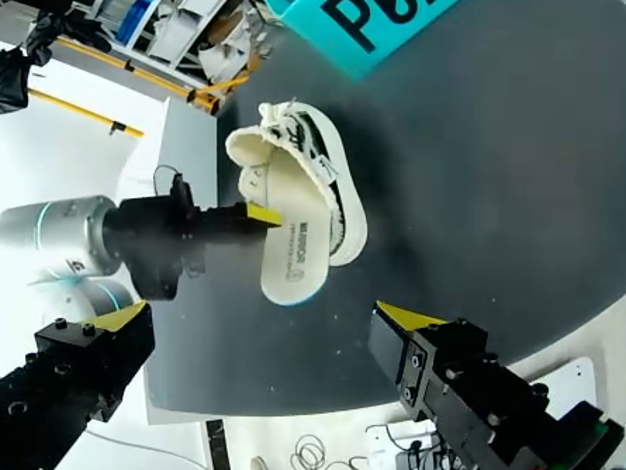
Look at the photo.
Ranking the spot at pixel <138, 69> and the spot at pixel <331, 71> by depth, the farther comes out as the spot at pixel <138, 69>.
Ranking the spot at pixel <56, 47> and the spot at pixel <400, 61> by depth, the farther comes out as the spot at pixel <56, 47>.
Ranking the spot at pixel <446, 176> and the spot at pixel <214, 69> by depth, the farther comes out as the spot at pixel <214, 69>.
